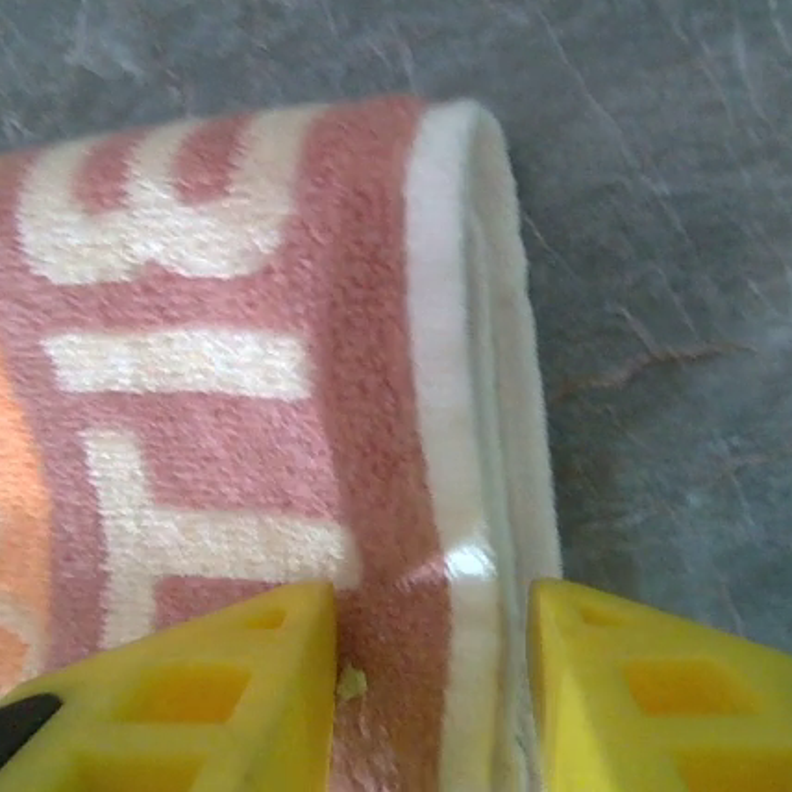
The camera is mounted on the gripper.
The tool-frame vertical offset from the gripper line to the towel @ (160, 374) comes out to 27 mm up.
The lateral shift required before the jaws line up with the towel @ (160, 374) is 36 mm to the left.
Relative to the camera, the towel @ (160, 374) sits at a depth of 96 mm.
